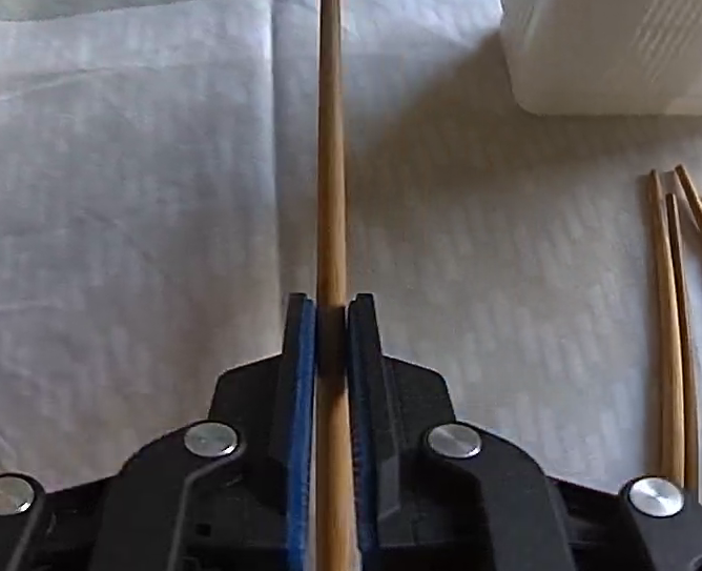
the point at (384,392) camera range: 9 cm.
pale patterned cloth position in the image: (143,141)
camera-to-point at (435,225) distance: 22 cm.
